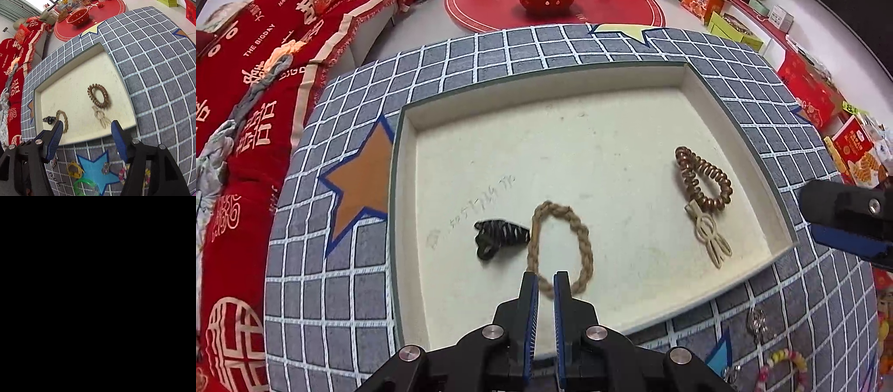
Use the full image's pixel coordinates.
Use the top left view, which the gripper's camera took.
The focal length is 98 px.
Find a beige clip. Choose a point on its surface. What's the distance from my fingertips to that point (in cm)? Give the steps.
Where the fingertips would meet: pixel (87, 124), depth ≈ 12.9 cm
Beige clip: pixel (102, 118), depth ≈ 20.0 cm
Ahead = object depth - fingertip depth = 20.0 - 12.9 = 7.1 cm
Right of the fingertips ≈ 3.1 cm
Down from the fingertips ≈ 0.6 cm
Straight-line distance = sqrt(ahead^2 + right^2 + down^2) = sqrt(7.1^2 + 3.1^2 + 0.6^2) = 7.8 cm
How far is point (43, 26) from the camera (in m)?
1.468
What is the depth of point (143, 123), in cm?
15.8
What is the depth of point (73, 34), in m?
0.557
